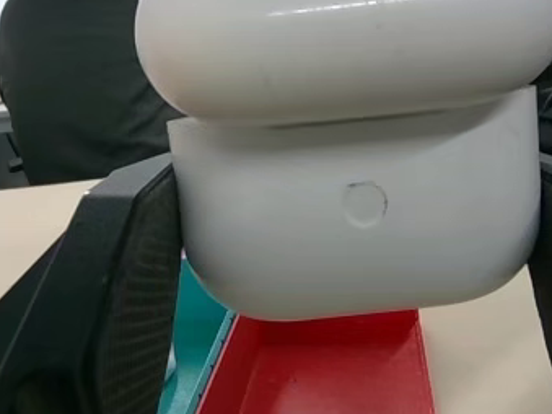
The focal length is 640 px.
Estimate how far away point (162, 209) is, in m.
0.086
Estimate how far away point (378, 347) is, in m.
0.314
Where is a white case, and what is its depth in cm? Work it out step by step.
Location: (354, 131)
Edges: (171, 143), (535, 105)
Apparent size = sqrt((535 - 171)^2 + (143 - 105)^2) = 366 px
Physical size: about 5.1 cm
Depth = focal length * physical size / apparent size = 640 * 5.1 / 366 = 8.9 cm
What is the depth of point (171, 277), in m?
0.087
